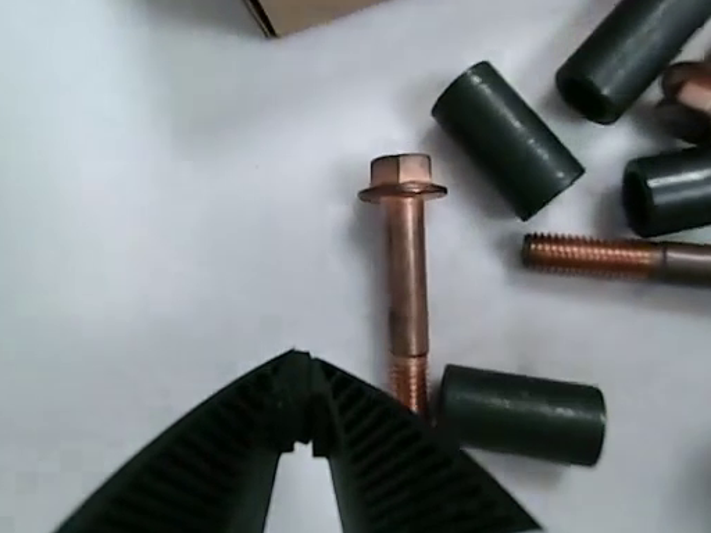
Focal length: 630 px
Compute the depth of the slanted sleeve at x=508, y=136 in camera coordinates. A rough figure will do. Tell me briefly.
The slanted sleeve at x=508, y=136 sits 14 cm from the camera.

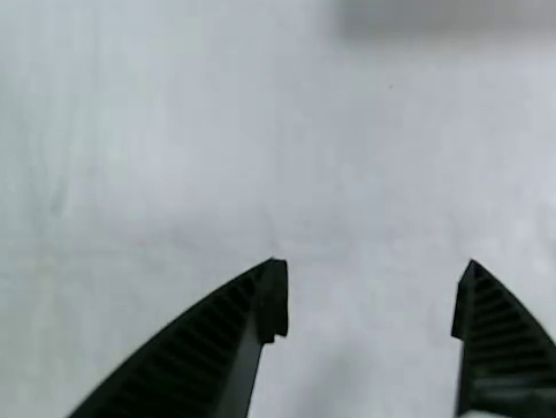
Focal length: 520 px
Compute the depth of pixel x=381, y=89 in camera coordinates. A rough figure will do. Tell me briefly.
Pixel x=381, y=89 sits 18 cm from the camera.

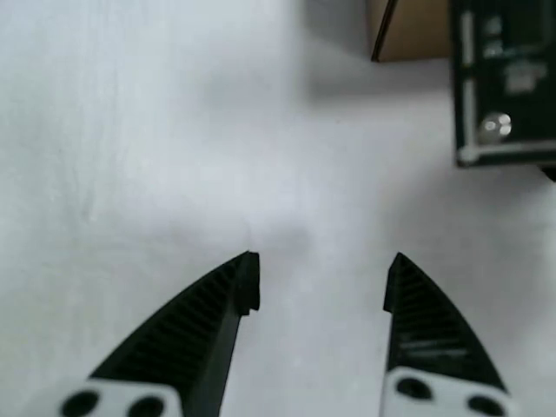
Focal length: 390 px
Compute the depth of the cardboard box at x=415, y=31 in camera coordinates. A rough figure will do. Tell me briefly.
The cardboard box at x=415, y=31 sits 16 cm from the camera.

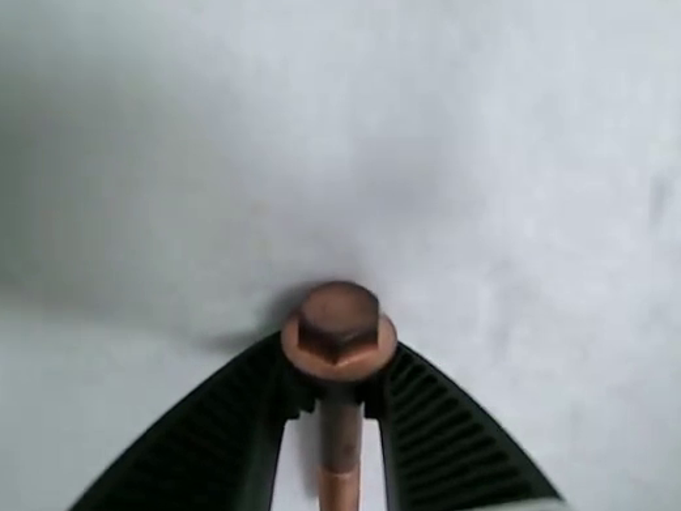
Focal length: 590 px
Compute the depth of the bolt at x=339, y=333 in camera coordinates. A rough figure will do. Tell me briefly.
The bolt at x=339, y=333 sits 11 cm from the camera.

